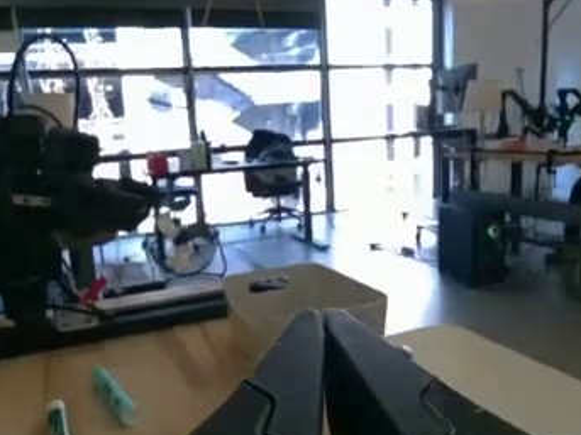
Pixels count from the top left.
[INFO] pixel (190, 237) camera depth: 12.8ft
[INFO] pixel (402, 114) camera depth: 17.7ft
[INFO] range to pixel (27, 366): 2.1ft
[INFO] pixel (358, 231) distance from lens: 16.9ft
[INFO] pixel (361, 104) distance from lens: 17.2ft
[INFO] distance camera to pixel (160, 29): 15.2ft
